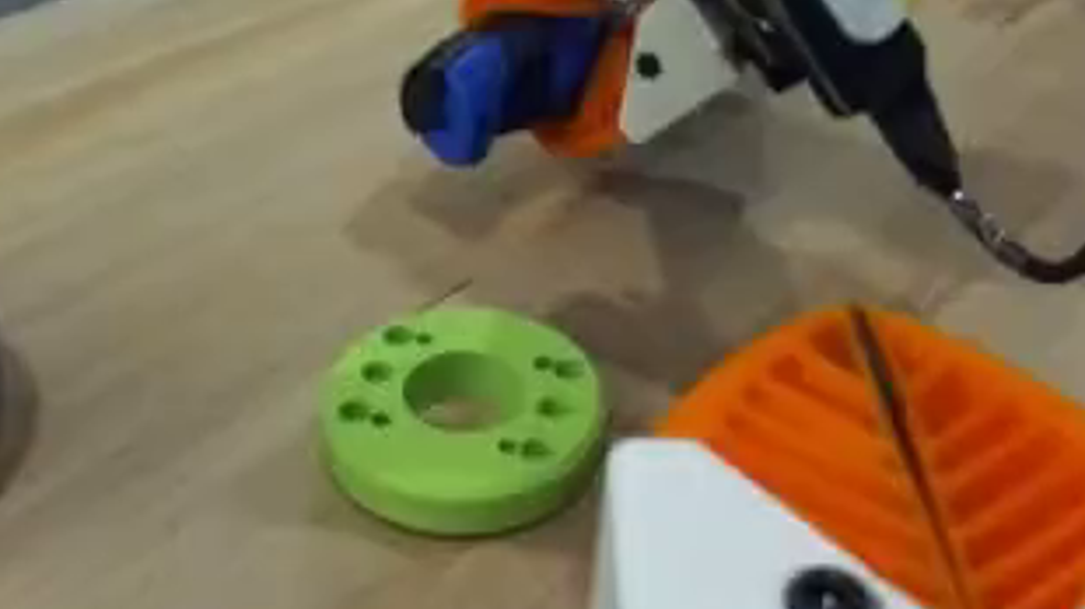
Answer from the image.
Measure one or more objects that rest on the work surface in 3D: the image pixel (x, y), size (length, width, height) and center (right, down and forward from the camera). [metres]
- green round disc: [439, 421], [0.084, 0.080, 0.022], [-0.026, 0.039, 0.400] m

